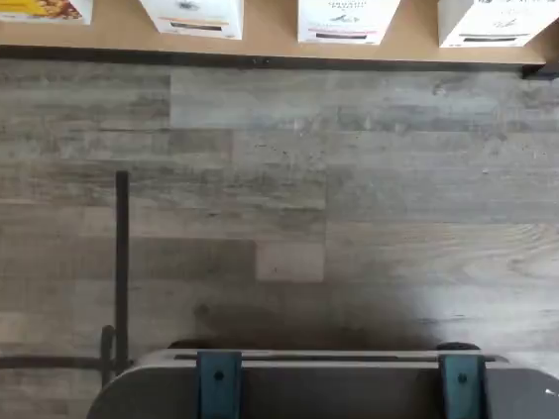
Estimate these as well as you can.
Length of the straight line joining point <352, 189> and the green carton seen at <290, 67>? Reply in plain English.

I'd need a view that shows the green carton, and this one doesn't.

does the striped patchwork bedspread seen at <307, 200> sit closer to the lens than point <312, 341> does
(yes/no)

No striped patchwork bedspread in view, so I can't say.

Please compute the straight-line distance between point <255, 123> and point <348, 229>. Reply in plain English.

Looks like 22.1cm.

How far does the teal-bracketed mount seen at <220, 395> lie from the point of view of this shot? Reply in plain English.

Approximately 57.2cm.

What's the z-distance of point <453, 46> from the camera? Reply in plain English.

Somewhere near 84.9cm.

